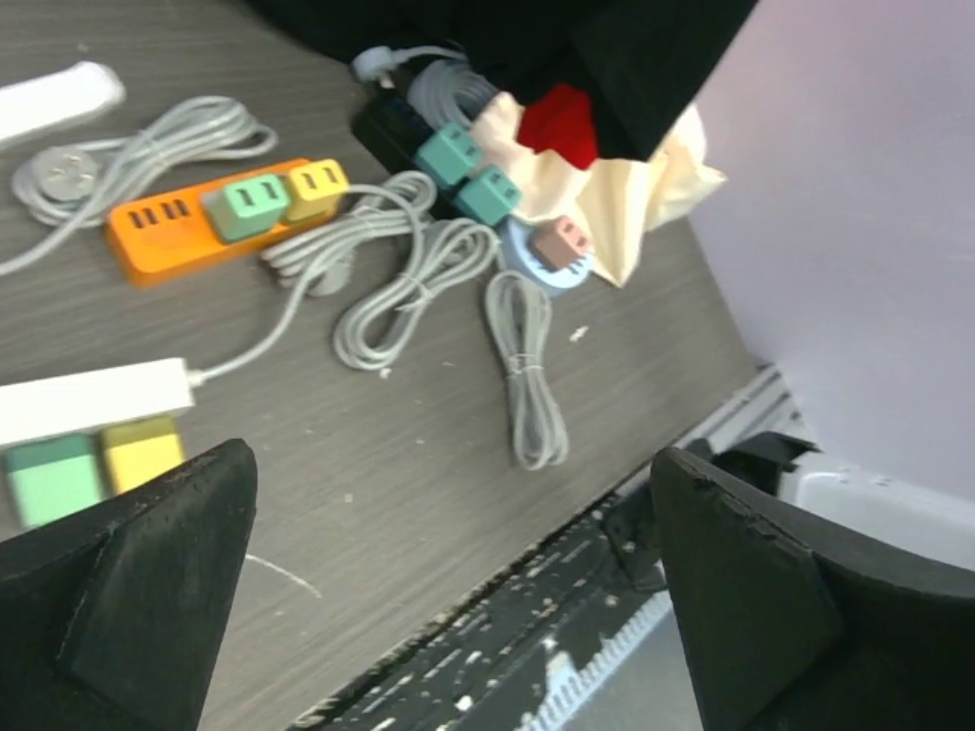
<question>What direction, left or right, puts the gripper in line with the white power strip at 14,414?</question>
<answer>left</answer>
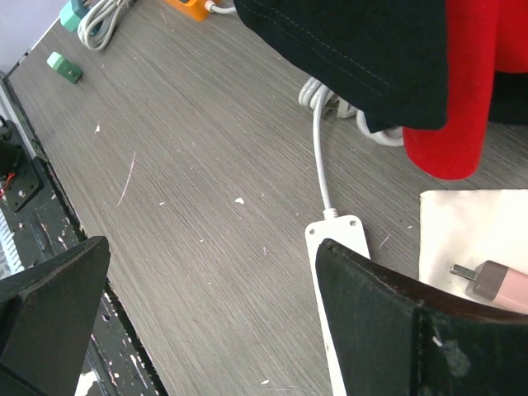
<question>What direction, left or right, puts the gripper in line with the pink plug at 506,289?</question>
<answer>right</answer>
